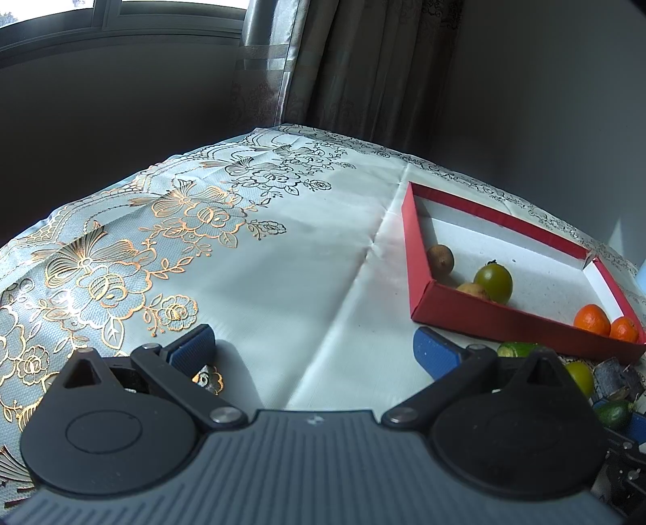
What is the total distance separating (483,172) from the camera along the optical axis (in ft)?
3.604

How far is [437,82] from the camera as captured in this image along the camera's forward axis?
3.478ft

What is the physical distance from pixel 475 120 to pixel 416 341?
126.2cm

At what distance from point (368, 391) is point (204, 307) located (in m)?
0.104

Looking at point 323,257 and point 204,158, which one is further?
point 204,158

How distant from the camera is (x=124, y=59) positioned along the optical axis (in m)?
0.471

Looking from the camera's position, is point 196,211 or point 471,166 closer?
point 196,211

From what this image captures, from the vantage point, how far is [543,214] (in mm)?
515

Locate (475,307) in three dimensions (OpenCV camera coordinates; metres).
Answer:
(0.102, 0.033, 0.170)

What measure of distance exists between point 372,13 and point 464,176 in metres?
0.521

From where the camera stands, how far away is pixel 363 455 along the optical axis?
1.90 inches

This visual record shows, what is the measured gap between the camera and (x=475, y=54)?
927 millimetres

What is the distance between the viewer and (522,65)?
813 millimetres

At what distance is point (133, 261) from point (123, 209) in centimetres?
8.6

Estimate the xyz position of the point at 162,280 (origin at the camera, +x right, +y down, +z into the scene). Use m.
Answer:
(-0.100, 0.016, 0.179)

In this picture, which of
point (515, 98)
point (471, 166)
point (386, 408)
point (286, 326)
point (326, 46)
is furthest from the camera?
point (471, 166)

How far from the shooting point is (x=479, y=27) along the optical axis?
0.856 metres

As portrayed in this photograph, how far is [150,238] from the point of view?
21.3cm

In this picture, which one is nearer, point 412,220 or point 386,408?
point 386,408

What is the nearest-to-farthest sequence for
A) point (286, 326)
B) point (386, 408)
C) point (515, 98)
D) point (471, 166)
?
point (386, 408) < point (286, 326) < point (515, 98) < point (471, 166)

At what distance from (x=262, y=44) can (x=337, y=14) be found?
20.0 cm

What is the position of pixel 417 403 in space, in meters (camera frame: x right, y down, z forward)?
(0.025, 0.036, 0.064)

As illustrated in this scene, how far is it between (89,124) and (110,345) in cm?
64.3
